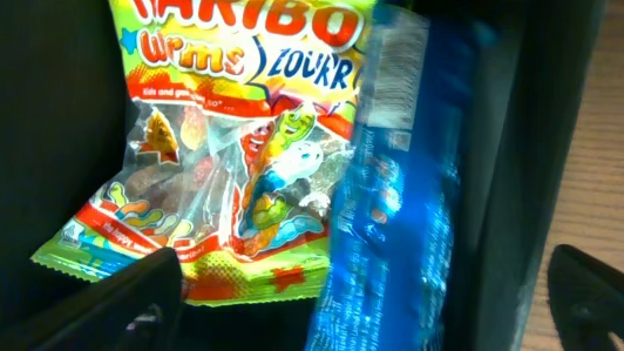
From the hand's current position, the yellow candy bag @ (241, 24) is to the left.
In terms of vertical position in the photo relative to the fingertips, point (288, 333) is further down.
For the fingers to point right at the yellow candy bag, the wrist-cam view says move up.
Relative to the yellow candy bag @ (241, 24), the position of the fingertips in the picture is lower.
